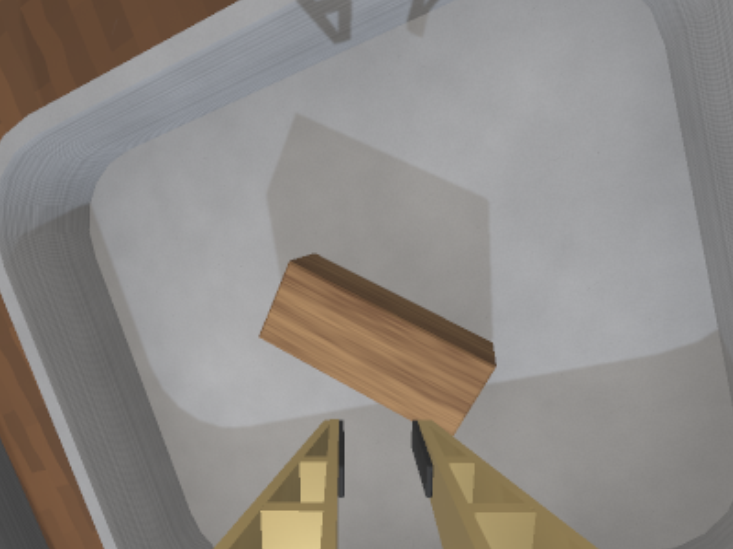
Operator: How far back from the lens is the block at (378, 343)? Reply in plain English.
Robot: Depth: 170 millimeters.
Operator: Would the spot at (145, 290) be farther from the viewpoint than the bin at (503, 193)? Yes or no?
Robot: Yes
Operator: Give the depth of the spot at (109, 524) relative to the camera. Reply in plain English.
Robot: Depth: 190 millimeters.
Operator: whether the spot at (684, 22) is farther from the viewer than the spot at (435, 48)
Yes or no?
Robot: No
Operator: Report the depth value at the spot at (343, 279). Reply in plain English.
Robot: 183 millimeters or so.
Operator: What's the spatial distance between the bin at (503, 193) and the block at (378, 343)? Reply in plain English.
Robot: They're about 75 millimeters apart.
